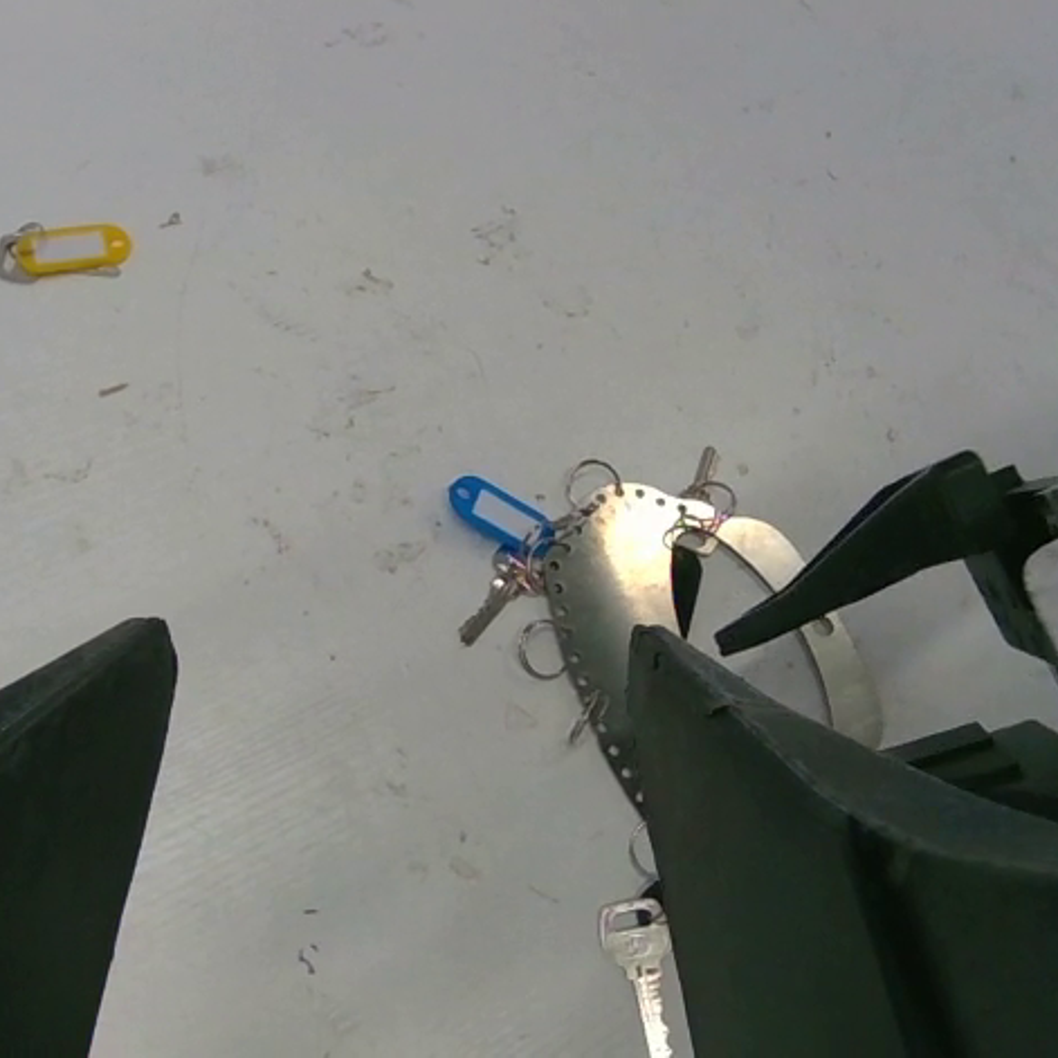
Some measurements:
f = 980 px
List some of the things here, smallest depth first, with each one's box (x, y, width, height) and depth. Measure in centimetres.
- silver metal key: [600, 899, 74, 159]; 34.5 cm
- silver metal key: [458, 553, 70, 94]; 39.2 cm
- blue key tag: [449, 476, 104, 77]; 40.2 cm

